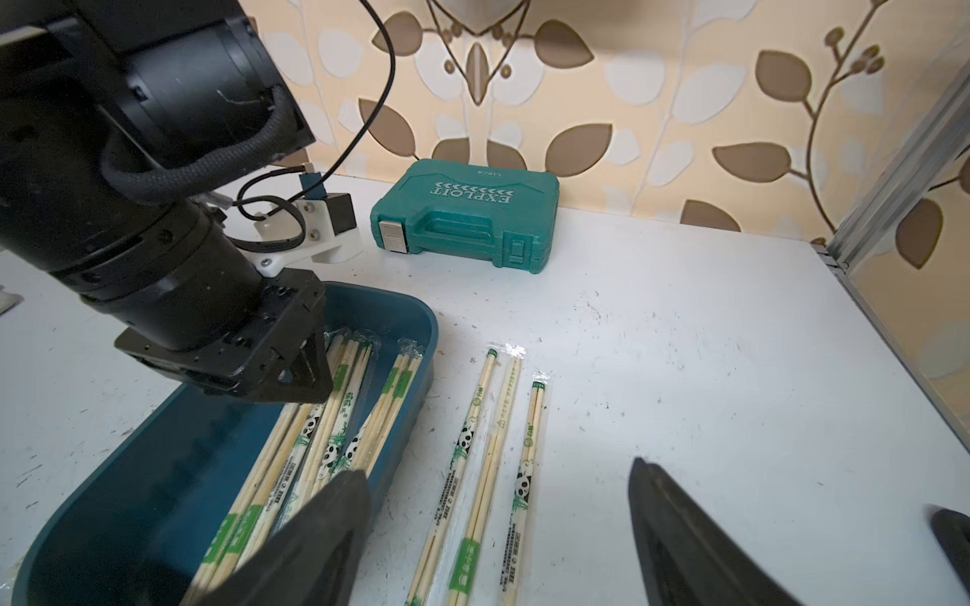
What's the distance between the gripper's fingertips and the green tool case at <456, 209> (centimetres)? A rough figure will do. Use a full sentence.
The distance separating the green tool case at <456, 209> from the fingertips is 41 centimetres.

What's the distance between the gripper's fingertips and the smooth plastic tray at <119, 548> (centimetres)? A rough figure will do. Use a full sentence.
The distance separating the smooth plastic tray at <119, 548> from the fingertips is 28 centimetres.

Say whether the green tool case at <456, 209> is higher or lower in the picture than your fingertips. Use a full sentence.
In the picture, the green tool case at <456, 209> appears higher than the fingertips.

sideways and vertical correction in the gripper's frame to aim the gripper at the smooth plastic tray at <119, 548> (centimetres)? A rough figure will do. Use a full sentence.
The in-plane displacement from the gripper axis to the smooth plastic tray at <119, 548> amounts to 24 centimetres to the left and 14 centimetres down.

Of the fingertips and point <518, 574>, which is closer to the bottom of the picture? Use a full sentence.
Point <518, 574> is nearer the bottom of the picture than the fingertips.

